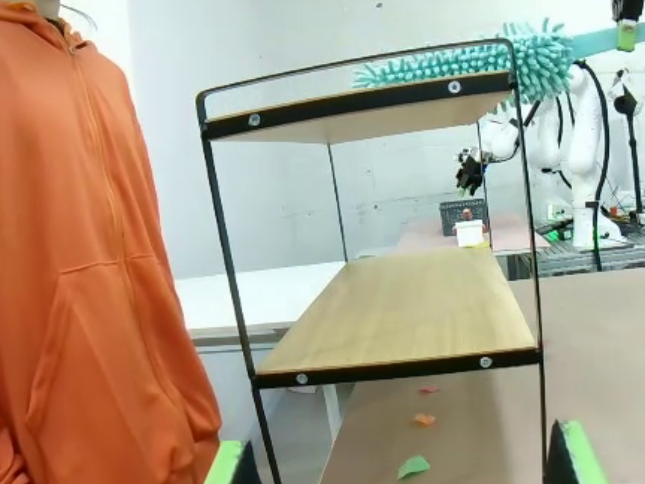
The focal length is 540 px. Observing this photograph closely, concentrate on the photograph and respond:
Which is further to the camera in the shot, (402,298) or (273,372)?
(402,298)

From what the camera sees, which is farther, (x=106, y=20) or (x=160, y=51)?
(x=160, y=51)

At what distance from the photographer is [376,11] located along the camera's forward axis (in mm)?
3465

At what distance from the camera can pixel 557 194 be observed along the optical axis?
2.750 m

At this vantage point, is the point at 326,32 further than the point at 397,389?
Yes

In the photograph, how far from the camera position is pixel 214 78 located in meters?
2.757

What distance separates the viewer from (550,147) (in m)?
2.603

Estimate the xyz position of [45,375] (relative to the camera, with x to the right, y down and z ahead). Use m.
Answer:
(-0.273, 0.122, 0.468)

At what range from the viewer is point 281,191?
3641mm

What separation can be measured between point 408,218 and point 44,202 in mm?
3266

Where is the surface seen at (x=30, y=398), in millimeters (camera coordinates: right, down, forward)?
(-287, 142, 456)

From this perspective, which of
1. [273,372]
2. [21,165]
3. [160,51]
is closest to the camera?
[273,372]

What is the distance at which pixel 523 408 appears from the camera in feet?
1.836

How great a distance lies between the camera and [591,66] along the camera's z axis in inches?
128.64

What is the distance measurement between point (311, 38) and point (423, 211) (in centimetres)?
142.6

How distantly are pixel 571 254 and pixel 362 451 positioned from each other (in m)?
1.758

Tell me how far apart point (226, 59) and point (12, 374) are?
2.758m

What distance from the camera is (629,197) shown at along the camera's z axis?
8.228ft

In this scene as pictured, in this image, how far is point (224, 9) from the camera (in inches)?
115.61

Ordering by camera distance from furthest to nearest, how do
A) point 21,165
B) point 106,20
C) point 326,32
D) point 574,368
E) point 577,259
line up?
point 326,32, point 577,259, point 106,20, point 574,368, point 21,165

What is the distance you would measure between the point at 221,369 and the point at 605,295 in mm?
1670

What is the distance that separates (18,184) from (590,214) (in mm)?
1923

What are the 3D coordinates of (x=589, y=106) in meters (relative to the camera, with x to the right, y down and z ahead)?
(0.967, -0.522, 1.784)
